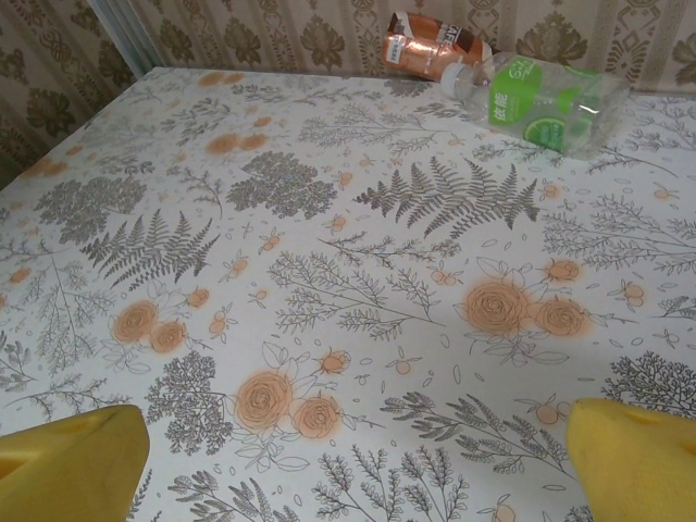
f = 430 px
Input: Nudging the orange-brown labelled bottle at [421, 44] sideways with fingers on its right side in the camera's view: away from the gripper or toward the gripper?
Output: toward the gripper
Input: With the picture turned half a revolution, where would the orange-brown labelled bottle at [421, 44] lie relative to the gripper, right or left?
Output: left
